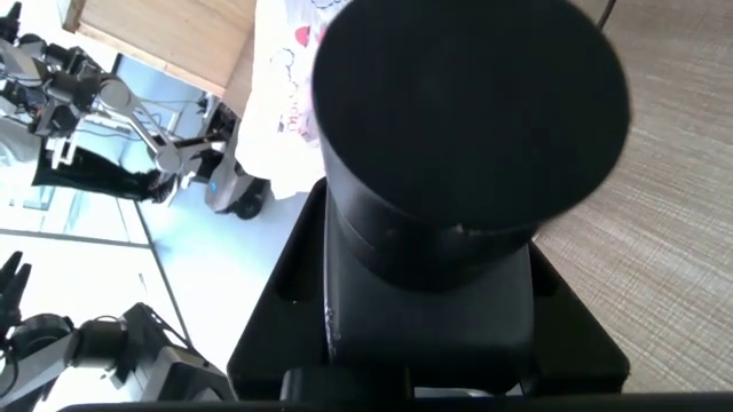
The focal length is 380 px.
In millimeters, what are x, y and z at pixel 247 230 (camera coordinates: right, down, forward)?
(-549, 134, 1739)

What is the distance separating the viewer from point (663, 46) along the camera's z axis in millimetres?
272

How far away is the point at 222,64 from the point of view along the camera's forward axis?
759mm

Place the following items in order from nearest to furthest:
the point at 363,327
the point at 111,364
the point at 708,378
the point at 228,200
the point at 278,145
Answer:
the point at 363,327, the point at 708,378, the point at 278,145, the point at 111,364, the point at 228,200

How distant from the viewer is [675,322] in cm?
23.8

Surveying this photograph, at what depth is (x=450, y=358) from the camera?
0.228 ft

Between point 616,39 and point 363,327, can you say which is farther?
point 616,39

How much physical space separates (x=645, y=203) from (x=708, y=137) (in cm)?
5.4

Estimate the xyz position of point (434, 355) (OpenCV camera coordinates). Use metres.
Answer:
(0.013, 0.029, 0.069)

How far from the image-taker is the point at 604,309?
26.5 cm

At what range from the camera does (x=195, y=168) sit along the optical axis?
1.702 metres

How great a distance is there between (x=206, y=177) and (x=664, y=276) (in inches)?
69.42

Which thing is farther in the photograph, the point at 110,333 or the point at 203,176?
the point at 203,176

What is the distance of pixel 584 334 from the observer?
0.077m

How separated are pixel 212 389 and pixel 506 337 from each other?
634mm

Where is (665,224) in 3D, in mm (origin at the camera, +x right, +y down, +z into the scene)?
(202, 16, 251)

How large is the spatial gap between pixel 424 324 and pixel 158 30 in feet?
2.568

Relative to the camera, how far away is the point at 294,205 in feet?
5.057

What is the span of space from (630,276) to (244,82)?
671 mm

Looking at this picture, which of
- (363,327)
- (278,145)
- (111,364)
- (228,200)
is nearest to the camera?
(363,327)

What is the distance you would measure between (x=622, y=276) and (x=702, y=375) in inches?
2.70

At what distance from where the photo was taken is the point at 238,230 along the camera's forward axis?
179.7 centimetres

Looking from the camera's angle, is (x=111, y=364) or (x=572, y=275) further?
(x=111, y=364)
